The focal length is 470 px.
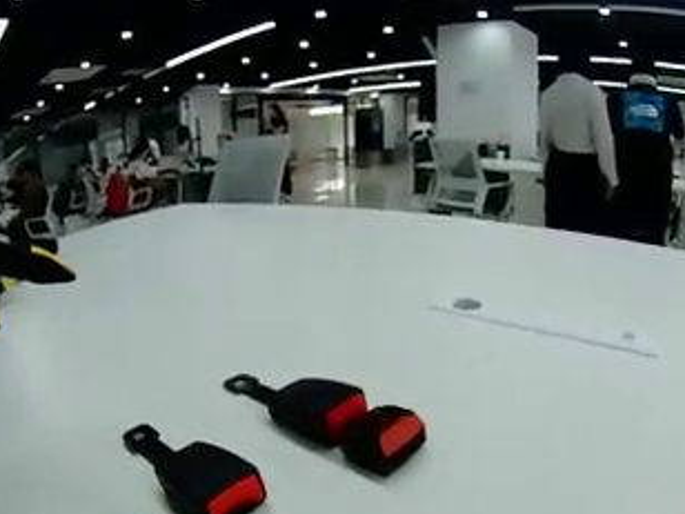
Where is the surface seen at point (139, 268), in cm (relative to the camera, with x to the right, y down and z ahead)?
(-48.2, 1.0, 104.4)

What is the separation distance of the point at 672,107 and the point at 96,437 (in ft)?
10.717

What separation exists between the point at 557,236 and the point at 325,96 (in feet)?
20.369

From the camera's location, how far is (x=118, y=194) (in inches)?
199.55

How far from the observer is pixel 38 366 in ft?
1.819

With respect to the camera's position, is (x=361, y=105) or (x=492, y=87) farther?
(x=361, y=105)

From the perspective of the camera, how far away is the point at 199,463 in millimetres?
302

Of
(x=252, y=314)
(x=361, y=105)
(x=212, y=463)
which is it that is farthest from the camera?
(x=361, y=105)

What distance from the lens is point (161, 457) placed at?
33.6cm

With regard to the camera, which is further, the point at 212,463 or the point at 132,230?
the point at 132,230

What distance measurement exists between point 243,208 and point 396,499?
5.171 ft

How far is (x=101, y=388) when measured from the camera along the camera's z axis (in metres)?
0.484

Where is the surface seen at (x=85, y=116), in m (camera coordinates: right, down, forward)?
(-4.011, -2.340, 6.368)

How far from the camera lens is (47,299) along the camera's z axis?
0.886 meters

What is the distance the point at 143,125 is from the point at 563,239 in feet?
22.969

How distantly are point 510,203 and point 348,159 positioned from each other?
10.631 feet

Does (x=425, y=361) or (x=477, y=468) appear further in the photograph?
(x=425, y=361)

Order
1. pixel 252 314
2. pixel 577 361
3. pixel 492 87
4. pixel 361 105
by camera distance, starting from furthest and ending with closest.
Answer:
pixel 361 105 → pixel 492 87 → pixel 252 314 → pixel 577 361

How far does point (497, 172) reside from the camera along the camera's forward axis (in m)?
3.456

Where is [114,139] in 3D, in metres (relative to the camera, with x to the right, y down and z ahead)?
(-3.441, -1.897, 6.400)

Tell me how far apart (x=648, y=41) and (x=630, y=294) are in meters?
6.396

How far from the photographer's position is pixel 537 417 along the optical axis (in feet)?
1.206

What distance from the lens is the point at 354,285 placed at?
0.772m
